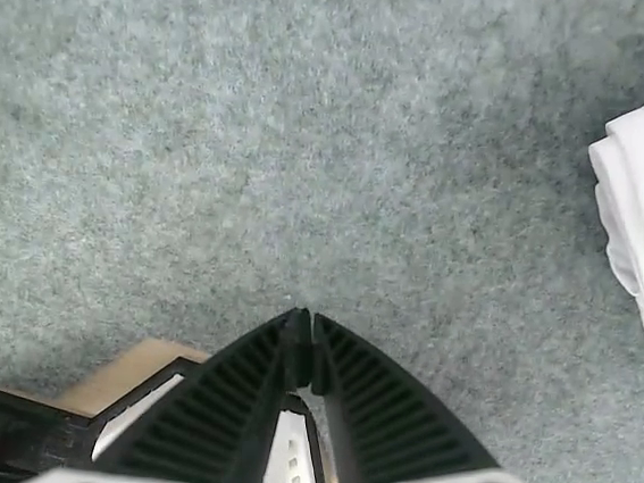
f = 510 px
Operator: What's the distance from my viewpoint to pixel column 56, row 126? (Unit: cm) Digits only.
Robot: 20.6
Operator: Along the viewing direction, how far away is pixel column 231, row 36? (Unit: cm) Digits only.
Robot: 19.3
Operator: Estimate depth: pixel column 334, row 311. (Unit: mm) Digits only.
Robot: 233
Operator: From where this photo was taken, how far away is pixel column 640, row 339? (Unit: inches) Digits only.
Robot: 9.3
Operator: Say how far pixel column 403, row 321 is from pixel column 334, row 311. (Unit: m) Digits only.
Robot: 0.032
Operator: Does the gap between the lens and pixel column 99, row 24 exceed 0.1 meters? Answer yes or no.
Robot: yes
